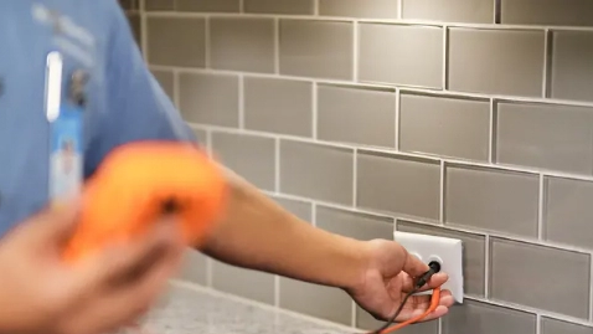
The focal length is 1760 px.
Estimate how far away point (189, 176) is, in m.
1.552
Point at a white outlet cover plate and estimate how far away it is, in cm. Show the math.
Location: (439, 255)
Opposite edges: (396, 231), (463, 281)
Apparent span = √((463 − 396)² + (281 − 231)²) = 84 px
Real span ≈ 12.1 cm
Depth = focal length × real span ÷ apparent span = 1760 × 12.1 ÷ 84 = 253.5 cm
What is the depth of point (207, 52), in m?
2.994
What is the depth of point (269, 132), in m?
2.881
